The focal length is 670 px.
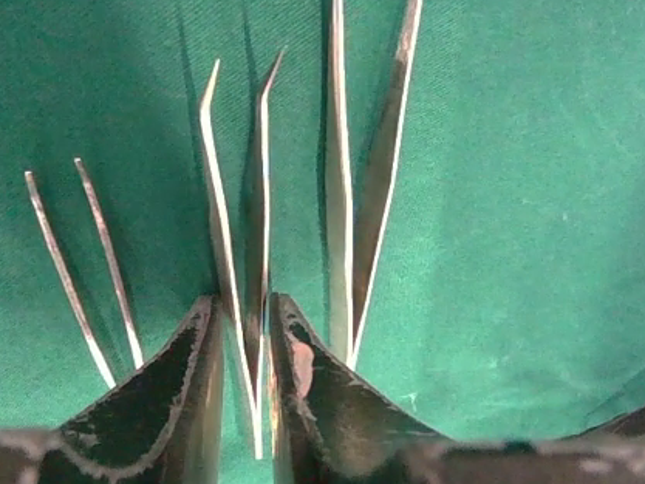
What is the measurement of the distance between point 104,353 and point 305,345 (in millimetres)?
53

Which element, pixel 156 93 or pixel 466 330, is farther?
pixel 466 330

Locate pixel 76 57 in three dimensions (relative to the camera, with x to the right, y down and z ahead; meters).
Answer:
(-0.038, -0.028, 0.098)

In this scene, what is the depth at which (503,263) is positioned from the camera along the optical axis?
0.633 feet

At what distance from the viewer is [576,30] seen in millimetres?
149

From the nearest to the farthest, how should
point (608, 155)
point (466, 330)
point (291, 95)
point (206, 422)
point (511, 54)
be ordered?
point (206, 422), point (291, 95), point (511, 54), point (608, 155), point (466, 330)

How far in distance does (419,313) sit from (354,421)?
0.109m

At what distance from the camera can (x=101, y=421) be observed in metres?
0.079

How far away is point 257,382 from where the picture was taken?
0.166 meters

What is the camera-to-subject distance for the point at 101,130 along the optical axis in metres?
0.108

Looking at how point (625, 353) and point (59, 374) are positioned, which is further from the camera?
point (625, 353)

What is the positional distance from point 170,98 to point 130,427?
0.188 feet

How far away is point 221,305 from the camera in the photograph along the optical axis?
0.476ft

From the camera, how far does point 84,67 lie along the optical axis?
0.328 ft

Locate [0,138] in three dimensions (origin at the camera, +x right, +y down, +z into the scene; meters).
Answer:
(-0.051, -0.016, 0.100)

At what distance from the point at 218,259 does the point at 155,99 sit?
0.132 feet

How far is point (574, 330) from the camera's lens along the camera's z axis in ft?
0.788

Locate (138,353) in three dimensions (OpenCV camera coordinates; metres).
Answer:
(-0.040, 0.024, 0.143)

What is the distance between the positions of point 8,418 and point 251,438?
0.066 metres

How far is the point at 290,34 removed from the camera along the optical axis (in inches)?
4.51

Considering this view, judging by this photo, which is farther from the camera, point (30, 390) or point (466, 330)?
point (466, 330)

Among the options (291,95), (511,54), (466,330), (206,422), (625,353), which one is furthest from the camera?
(625,353)

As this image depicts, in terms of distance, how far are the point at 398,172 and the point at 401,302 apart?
0.045m
